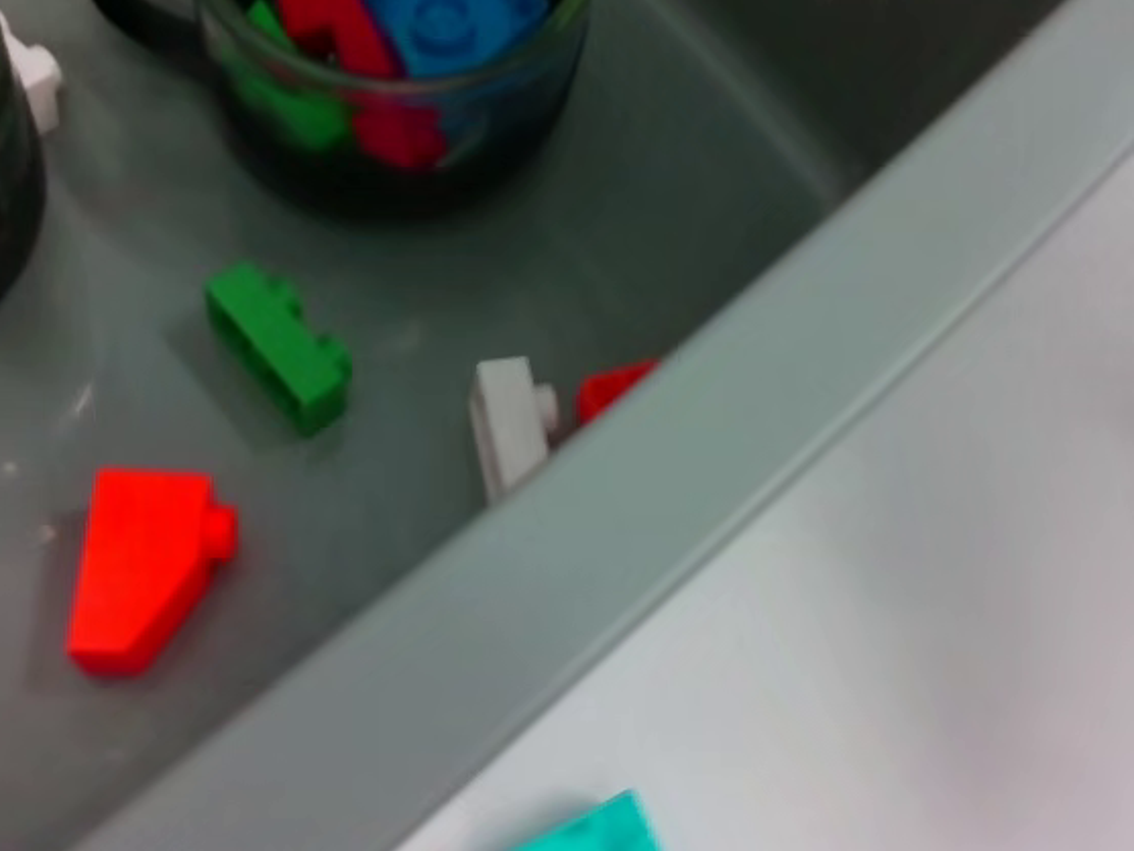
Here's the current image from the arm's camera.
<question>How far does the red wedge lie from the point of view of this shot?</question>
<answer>194mm, roughly.</answer>
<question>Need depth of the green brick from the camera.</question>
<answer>Somewhere near 213mm.</answer>
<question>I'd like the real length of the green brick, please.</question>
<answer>32mm.</answer>
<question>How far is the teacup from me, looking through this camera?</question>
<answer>225mm or so.</answer>
